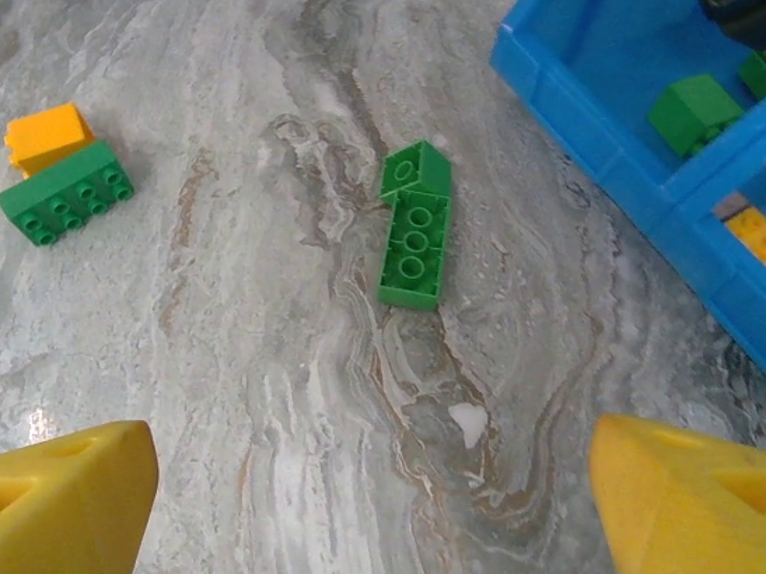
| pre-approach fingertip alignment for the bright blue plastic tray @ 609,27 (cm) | right 17.2, up 4.4 |
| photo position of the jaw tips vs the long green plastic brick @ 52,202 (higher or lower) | lower |
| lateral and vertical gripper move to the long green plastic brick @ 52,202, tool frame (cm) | left 17.2, down 3.6 |
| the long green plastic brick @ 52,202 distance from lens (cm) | 29.6 |
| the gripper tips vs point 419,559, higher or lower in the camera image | higher |
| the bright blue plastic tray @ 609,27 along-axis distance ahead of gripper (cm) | 34.1 |
